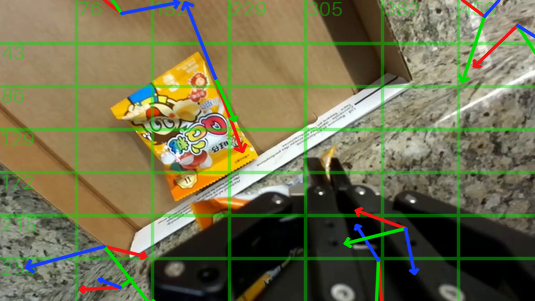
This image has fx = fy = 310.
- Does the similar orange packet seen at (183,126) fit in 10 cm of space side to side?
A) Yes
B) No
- A)
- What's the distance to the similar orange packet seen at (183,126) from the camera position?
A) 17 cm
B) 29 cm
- B)
